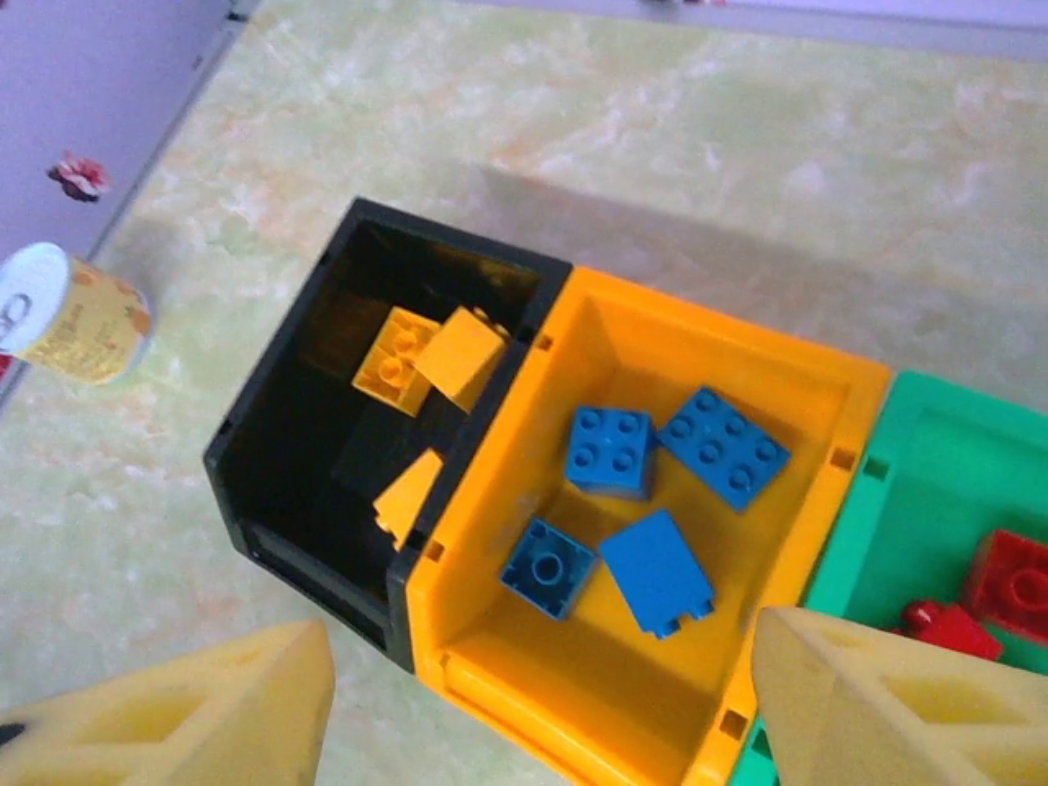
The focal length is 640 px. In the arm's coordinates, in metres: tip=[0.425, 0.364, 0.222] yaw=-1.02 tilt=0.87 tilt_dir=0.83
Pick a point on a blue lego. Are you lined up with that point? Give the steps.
Blue lego: pixel (726, 449)
Going straight down, the gripper lands at: (687, 648)
Gap right in the image ≈ 0.027 m
Gap up in the image ≈ 0.078 m
Image right, in the arm's axes = (cos(yaw), sin(yaw)) = (cos(-1.02), sin(-1.02)) = (0.523, -0.852)
Image up, in the arm's axes = (-sin(yaw), cos(yaw)) = (0.852, 0.523)
Move = gap right × image right + gap up × image up = 0.027 × (0.523, -0.852) + 0.078 × (0.852, 0.523) = (0.081, 0.018) m
Target = tip + move = (0.425, 0.364) + (0.081, 0.018) = (0.506, 0.382) m
Length of the move = √(0.081² + 0.018²) = 0.083 m
Lined up (within 0.02 m)? 0.083 ≥ 0.02, so no
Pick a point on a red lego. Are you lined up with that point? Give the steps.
Red lego: pixel (934, 623)
Going straight down, the gripper lands at: (687, 648)
Gap right in the image ≈ 0.088 m
Gap up in the image ≈ 0.006 m
Image right, in the arm's axes = (cos(yaw), sin(yaw)) = (cos(-1.02), sin(-1.02)) = (0.523, -0.852)
Image up, in the arm's axes = (-sin(yaw), cos(yaw)) = (0.852, 0.523)
Move = gap right × image right + gap up × image up = 0.088 × (0.523, -0.852) + 0.006 × (0.852, 0.523) = (0.051, -0.072) m
Target = tip + move = (0.425, 0.364) + (0.051, -0.072) = (0.476, 0.292) m
Length of the move = √(0.051² + (-0.072)²) = 0.088 m
Lined up (within 0.02 m)? 0.088 ≥ 0.02, so no
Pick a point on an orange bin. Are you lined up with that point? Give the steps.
Orange bin: pixel (616, 704)
Going straight down, the gripper lands at: (687, 648)
Gap right in the image ≈ -0.032 m
Gap up in the image ≈ -0.021 m
Image right, in the arm's axes = (cos(yaw), sin(yaw)) = (cos(-1.02), sin(-1.02)) = (0.523, -0.852)
Image up, in the arm's axes = (-sin(yaw), cos(yaw)) = (0.852, 0.523)
Move = gap right × image right + gap up × image up = -0.032 × (0.523, -0.852) + (-0.021) × (0.852, 0.523) = (-0.035, 0.016) m
Target = tip + move = (0.425, 0.364) + (-0.035, 0.016) = (0.390, 0.380) m
Length of the move = √((-0.035)² + 0.016²) = 0.038 m
Lined up (within 0.02 m)? 0.038 ≥ 0.02, so no
